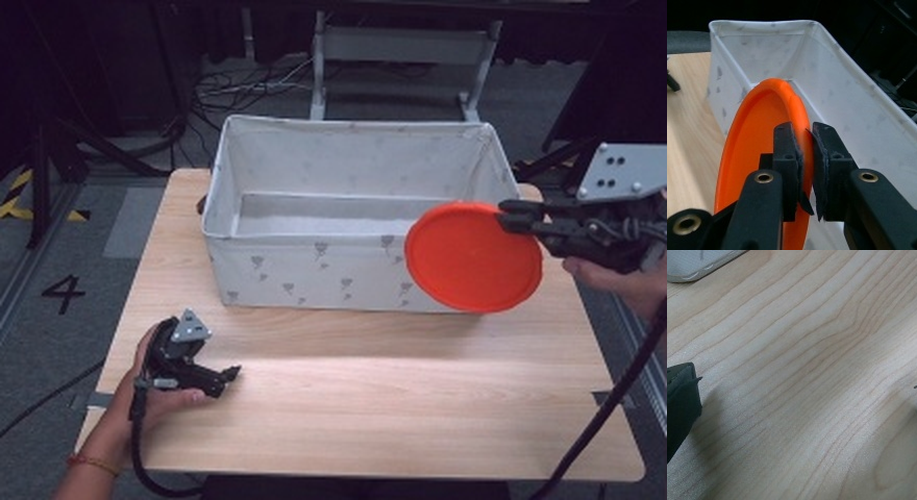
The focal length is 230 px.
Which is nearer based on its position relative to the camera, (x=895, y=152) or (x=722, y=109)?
(x=722, y=109)

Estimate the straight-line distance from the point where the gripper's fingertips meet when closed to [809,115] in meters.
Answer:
0.505

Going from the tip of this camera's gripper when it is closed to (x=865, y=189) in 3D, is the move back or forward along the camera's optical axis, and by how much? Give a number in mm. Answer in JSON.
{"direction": "back", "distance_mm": 46}

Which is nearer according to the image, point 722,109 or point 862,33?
point 722,109

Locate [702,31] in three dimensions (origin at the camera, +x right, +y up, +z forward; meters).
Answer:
(-0.484, 0.507, 1.209)

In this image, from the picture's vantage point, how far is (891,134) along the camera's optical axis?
1.576 feet

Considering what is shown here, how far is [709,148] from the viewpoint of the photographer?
1.515 ft

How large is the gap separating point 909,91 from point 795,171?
211.3 cm

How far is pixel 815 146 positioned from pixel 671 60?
1.984ft

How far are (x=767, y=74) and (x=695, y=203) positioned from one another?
1.191 ft

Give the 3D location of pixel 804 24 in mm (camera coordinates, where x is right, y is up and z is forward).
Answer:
(30, 237, 533)

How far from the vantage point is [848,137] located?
57.1 centimetres

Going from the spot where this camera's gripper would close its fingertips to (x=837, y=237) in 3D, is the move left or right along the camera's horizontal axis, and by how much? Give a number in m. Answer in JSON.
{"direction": "right", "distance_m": 0.045}

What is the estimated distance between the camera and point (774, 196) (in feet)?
0.211

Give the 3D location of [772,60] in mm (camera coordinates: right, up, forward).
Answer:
(-49, 165, 572)

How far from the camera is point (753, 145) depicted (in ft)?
0.690

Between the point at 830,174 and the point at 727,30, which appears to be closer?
the point at 830,174

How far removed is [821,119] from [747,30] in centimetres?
29.3

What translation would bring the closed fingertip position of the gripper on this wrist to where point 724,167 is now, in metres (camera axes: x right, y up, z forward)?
(-0.075, -0.037, 0.121)

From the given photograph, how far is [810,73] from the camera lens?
2.027ft

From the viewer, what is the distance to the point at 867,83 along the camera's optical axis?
0.485m

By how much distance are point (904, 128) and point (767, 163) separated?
1.409ft

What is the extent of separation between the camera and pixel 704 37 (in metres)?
1.186

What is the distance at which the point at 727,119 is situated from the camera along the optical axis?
0.442 m

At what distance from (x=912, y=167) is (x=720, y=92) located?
1.341 feet

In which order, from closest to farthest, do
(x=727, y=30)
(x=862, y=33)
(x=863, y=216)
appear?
(x=863, y=216) < (x=727, y=30) < (x=862, y=33)

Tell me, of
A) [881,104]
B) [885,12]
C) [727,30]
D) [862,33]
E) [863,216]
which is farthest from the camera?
[862,33]
